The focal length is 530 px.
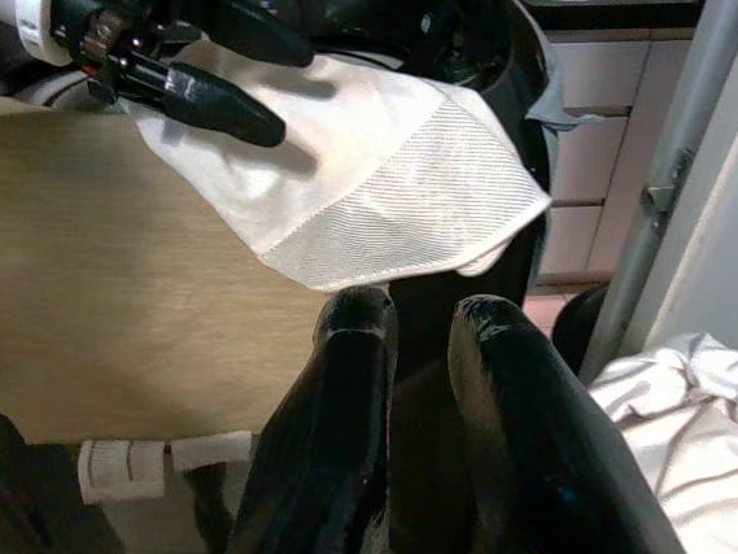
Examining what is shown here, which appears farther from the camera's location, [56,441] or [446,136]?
[56,441]

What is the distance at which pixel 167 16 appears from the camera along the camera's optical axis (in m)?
0.263

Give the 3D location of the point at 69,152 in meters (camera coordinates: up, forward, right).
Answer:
(0.082, 0.343, -0.196)

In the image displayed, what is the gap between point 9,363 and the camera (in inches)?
17.03

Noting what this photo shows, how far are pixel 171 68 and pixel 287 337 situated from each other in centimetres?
24.3

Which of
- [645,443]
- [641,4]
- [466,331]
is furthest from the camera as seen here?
[641,4]

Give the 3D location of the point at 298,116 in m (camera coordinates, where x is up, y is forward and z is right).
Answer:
(0.101, 0.326, -0.044)

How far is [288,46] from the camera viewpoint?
299 millimetres

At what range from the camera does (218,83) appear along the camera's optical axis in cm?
24.1

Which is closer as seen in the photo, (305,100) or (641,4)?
(305,100)

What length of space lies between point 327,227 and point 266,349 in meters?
0.140

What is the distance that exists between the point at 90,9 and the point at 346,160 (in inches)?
6.20

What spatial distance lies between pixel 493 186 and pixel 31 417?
1.427 ft

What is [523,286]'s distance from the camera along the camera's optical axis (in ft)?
1.517

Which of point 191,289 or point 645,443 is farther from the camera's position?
point 191,289

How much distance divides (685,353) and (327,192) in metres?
0.220

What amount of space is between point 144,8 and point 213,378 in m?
0.299

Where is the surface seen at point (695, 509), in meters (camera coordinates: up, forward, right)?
(-0.083, 0.185, 0.116)

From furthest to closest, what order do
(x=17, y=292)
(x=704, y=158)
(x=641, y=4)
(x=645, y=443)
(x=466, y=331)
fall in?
(x=641, y=4) → (x=17, y=292) → (x=704, y=158) → (x=645, y=443) → (x=466, y=331)

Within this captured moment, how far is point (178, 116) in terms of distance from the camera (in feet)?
0.814

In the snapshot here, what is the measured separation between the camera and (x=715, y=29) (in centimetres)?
29.8

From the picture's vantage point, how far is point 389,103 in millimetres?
341

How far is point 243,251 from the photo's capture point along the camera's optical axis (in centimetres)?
38.7
